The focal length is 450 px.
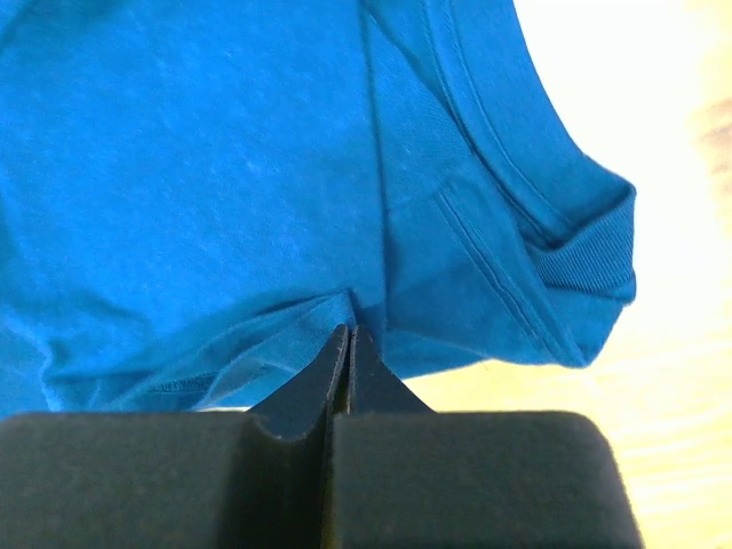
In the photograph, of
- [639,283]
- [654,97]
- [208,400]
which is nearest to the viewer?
[654,97]

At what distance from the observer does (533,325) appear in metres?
0.14

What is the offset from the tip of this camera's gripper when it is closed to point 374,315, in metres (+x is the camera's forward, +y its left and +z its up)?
(0.011, -0.008, 0.006)

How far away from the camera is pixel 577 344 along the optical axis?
0.14 meters

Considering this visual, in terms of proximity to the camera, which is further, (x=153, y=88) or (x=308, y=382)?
(x=153, y=88)

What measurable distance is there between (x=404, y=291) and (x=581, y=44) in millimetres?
93

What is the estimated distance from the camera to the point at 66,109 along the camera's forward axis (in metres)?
0.16

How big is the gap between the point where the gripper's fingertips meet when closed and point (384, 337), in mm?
21

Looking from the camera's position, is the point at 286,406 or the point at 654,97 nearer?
the point at 286,406

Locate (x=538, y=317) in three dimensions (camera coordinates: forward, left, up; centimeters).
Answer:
(14.2, -5.3, -1.3)

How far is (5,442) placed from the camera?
0.03 metres

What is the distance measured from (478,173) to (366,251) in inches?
1.76

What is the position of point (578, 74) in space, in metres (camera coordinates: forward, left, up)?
(0.133, -0.063, 0.061)

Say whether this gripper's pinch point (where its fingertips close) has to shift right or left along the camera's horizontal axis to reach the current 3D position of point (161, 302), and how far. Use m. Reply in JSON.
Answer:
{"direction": "left", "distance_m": 0.078}

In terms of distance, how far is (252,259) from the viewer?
0.17m

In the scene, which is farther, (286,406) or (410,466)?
(286,406)

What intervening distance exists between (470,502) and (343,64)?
13.9cm

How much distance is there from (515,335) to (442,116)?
74 mm

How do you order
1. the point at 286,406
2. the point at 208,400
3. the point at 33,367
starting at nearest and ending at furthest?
1. the point at 286,406
2. the point at 208,400
3. the point at 33,367

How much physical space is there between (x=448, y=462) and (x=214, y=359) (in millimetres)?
166

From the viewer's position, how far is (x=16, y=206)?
18.0 cm

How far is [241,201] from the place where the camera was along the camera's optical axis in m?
0.16

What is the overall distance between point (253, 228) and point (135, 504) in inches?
5.52

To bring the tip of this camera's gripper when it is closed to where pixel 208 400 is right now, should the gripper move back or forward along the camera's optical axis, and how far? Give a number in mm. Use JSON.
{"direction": "forward", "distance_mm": 37}

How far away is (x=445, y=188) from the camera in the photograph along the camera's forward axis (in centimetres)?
14.5

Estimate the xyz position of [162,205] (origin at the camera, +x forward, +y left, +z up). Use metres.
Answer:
(0.169, 0.078, 0.027)

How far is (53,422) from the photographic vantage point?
0.111 feet
